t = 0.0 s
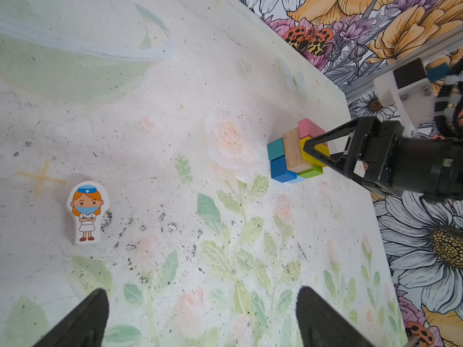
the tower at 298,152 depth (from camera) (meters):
0.331
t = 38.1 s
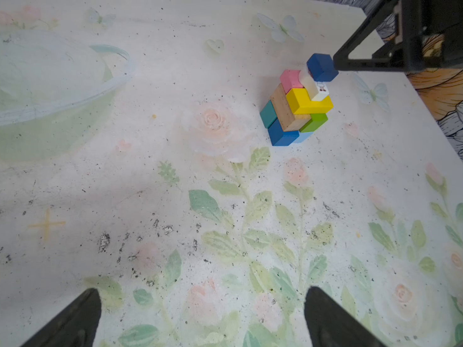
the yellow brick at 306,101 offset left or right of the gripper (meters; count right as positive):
0.142
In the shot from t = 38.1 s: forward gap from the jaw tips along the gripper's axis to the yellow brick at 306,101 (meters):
0.236
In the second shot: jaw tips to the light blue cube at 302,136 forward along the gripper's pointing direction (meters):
0.265
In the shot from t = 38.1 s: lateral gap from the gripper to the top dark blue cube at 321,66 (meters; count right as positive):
0.154
